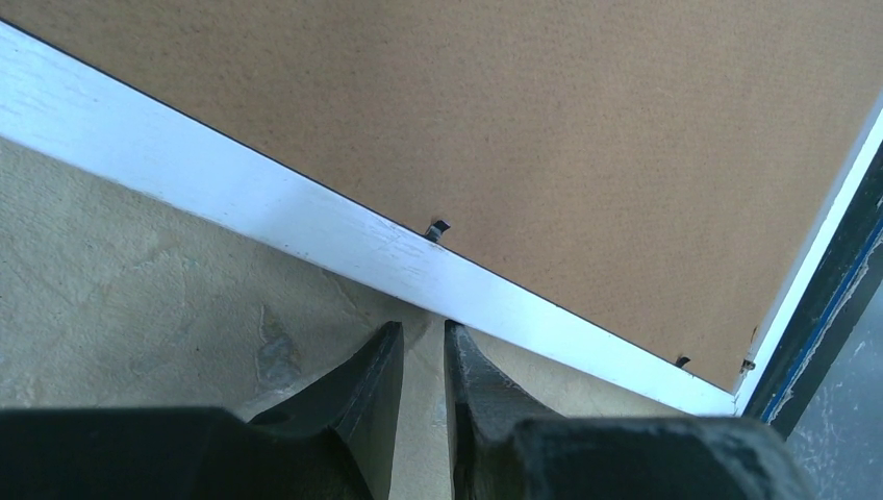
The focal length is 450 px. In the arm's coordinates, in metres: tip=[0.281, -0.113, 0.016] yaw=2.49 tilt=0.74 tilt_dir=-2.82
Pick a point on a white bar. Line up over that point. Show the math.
White bar: at (75, 115)
Where the gripper would land: (416, 322)
Offset right in the image ≈ -0.081 m
Offset up in the image ≈ 0.065 m
Image right, in the arm's axes = (cos(yaw), sin(yaw)) = (cos(2.49), sin(2.49)) = (-0.795, 0.606)
Image up, in the arm's axes = (-sin(yaw), cos(yaw)) = (-0.606, -0.795)
Move = offset right · image right + offset up · image up = -0.081 · (-0.795, 0.606) + 0.065 · (-0.606, -0.795) = (0.025, -0.101) m
Target = tip + move = (0.281, -0.113) + (0.025, -0.101) = (0.306, -0.214) m
Distance to move = √(0.025² + (-0.101)²) = 0.104 m
Lined up already (within 0.02 m)? 0.104 ≥ 0.02, so no
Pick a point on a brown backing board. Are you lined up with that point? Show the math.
Brown backing board: at (621, 135)
Where the gripper would land: (416, 322)
Offset right in the image ≈ 0.073 m
Offset up in the image ≈ 0.063 m
Image right, in the arm's axes = (cos(yaw), sin(yaw)) = (cos(2.49), sin(2.49)) = (-0.795, 0.606)
Image up, in the arm's axes = (-sin(yaw), cos(yaw)) = (-0.606, -0.795)
Move = offset right · image right + offset up · image up = 0.073 · (-0.795, 0.606) + 0.063 · (-0.606, -0.795) = (-0.096, -0.006) m
Target = tip + move = (0.281, -0.113) + (-0.096, -0.006) = (0.185, -0.119) m
Distance to move = √((-0.096)² + (-0.006)²) = 0.096 m
Lined up (within 0.02 m)? 0.096 ≥ 0.02, so no
